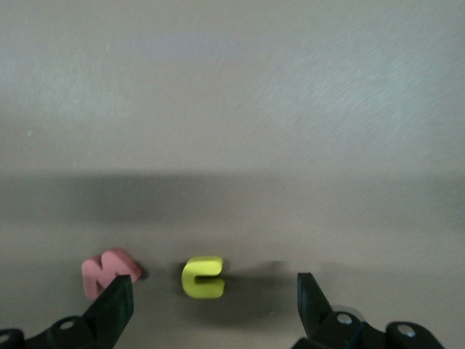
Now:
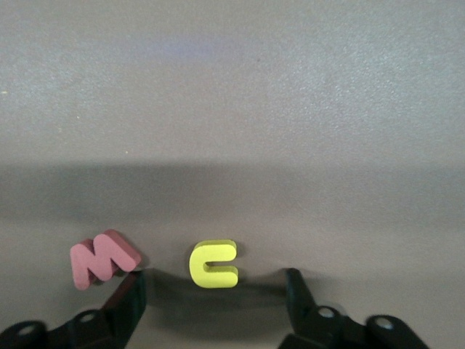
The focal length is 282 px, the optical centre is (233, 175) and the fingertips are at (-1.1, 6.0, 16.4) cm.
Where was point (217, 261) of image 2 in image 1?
[205, 275]
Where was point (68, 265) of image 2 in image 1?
[79, 276]
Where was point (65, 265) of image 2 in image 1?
[76, 273]
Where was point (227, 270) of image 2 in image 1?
[214, 282]
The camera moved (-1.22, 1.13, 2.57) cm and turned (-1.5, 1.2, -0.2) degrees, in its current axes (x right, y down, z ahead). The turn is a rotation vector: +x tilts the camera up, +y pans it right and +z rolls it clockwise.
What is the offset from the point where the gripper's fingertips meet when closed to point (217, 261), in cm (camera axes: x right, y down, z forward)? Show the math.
Same point in image 1: (205, 275)
Lens distortion: small
Without the rotation = (205, 275) rotated by (1.5, -1.2, 0.2) degrees = (199, 267)
Shift in x = 199 - 217 = -18 px
Pixels from centre = 199 - 233 = -34 px
Depth = (focal length × move right - pixels from centre × move ahead) / shift = (282 × (-1.22) - (-34) × 2.57) / (-18) = (-344.04 - (-87.38)) / (-18) = -256.66 / (-18) = 14.3 cm
Right of the camera = (x - centre x) × depth / focal length = (217 - 233) × 14.3 / 282 = -0.8 cm
Down from the camera = (y - centre y) × depth / focal length = (261 - 175) × 14.3 / 282 = 4.4 cm
Offset = (right, down, depth) - fingertips = (-0.8, 4.4, 14.3) - (-1.1, 6.0, 16.4) = (0.3, -1.6, -2.1) cm
Between the fingers? no
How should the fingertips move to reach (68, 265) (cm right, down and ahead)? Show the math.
Same point in image 1: (79, 276)
Lens distortion: small
Without the rotation = (79, 276) rotated by (1.5, -1.2, 0.2) degrees = (72, 268)
Shift in x = 72 - 68 = 4 px, too small to triangulate
Estimated depth ≈ 15.5 cm
Right of the camera = (x - centre x) × depth / focal length = (68 - 233) × 15.5 / 282 = -9.1 cm
Down from the camera = (y - centre y) × depth / focal length = (265 - 175) × 15.5 / 282 = 4.9 cm
Offset = (right, down, depth) - fingertips = (-9.1, 4.9, 15.5) - (-1.1, 6.0, 16.4) = (-8.0, -1.1, -0.9) cm
Between the fingers? no
